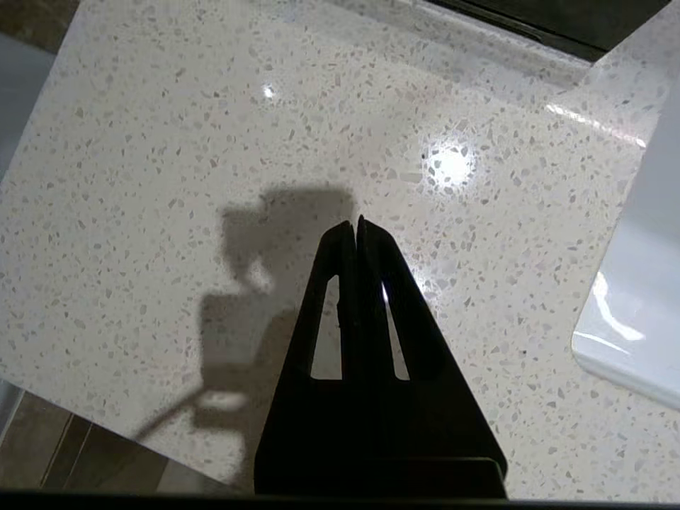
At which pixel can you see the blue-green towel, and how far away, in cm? I'd need a view that shows the blue-green towel, and this one doesn't.
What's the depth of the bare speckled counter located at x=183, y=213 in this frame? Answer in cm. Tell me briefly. The camera is 24.7 cm from the bare speckled counter located at x=183, y=213.
